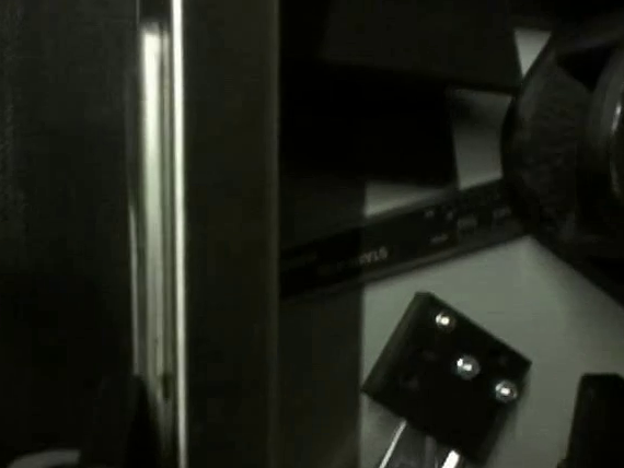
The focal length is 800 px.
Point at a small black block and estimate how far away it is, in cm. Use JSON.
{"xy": [448, 375], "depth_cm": 20.7}
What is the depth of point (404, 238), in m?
0.21
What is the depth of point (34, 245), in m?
1.04
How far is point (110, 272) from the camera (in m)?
1.06
